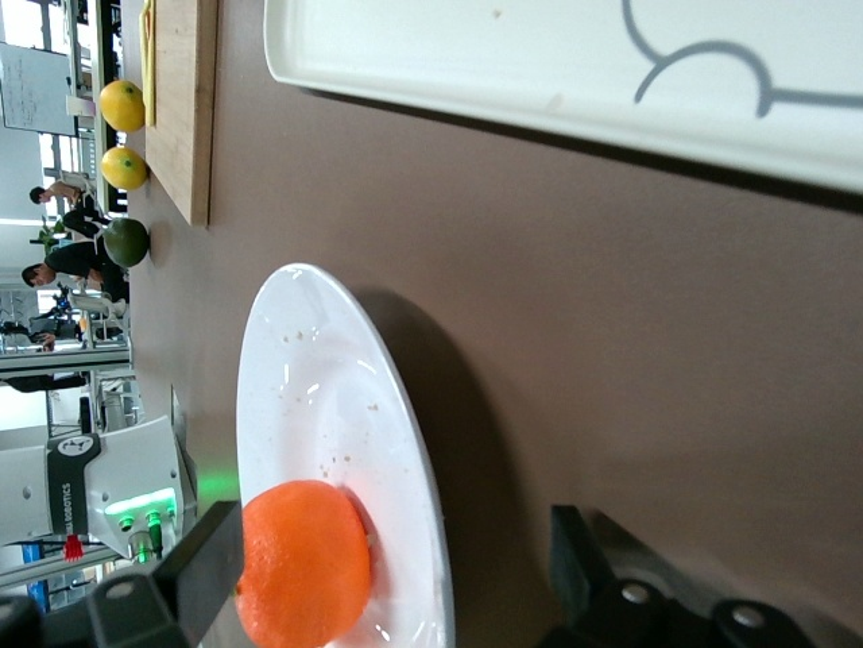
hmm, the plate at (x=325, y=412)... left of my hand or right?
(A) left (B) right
(A) left
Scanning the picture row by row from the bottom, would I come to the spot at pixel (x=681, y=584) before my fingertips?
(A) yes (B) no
(A) yes
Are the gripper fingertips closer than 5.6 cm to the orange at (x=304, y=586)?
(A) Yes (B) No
(B) No
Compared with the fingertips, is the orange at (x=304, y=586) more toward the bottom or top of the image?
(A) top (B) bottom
(B) bottom
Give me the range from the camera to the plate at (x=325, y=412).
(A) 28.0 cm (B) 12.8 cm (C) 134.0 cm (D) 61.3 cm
(A) 28.0 cm
